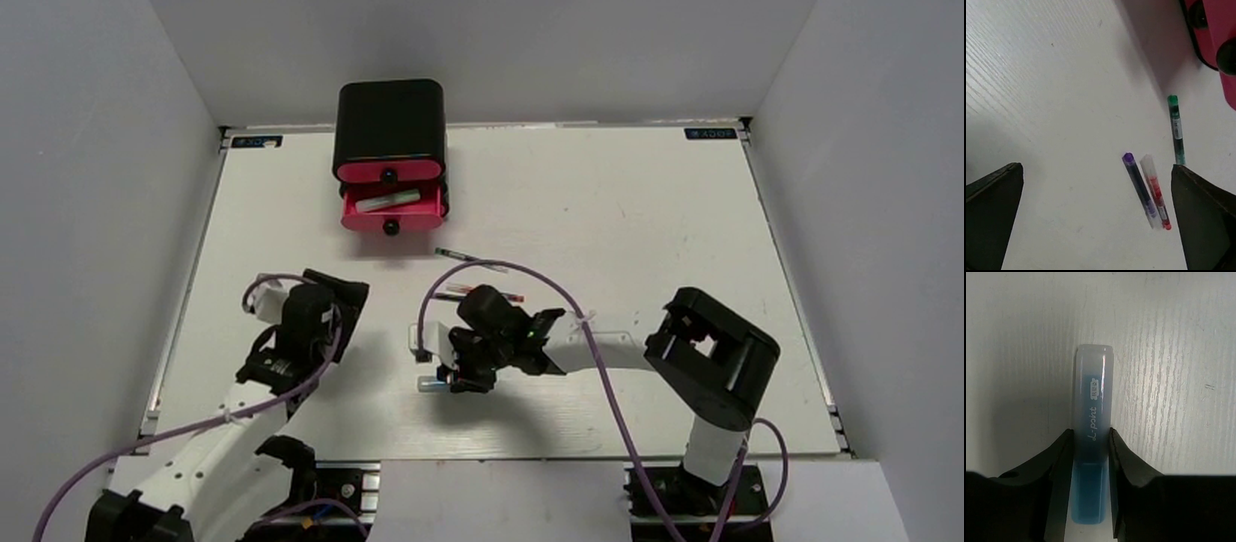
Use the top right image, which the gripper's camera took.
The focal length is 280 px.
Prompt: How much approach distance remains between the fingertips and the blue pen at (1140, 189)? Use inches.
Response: 3.1

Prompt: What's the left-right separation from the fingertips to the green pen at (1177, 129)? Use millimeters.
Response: 95 right

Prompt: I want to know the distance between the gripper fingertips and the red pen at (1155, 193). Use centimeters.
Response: 22.2

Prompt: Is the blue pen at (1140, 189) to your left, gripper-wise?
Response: no

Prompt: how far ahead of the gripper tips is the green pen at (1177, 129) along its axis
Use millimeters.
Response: 152

